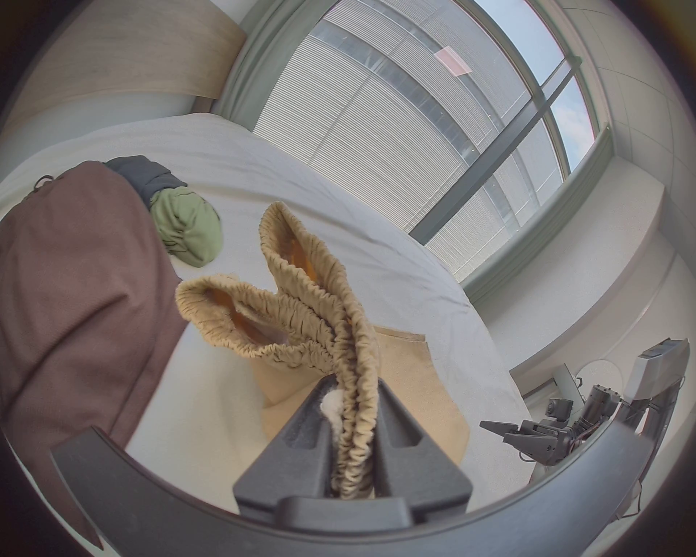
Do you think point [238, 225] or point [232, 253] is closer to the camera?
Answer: Looks like point [232, 253].
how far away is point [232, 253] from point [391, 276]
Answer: 41.9 cm or so.
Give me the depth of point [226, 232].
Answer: Looks like 26.8 cm.
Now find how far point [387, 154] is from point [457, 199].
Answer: The distance is about 59.1 cm.
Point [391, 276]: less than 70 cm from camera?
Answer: yes
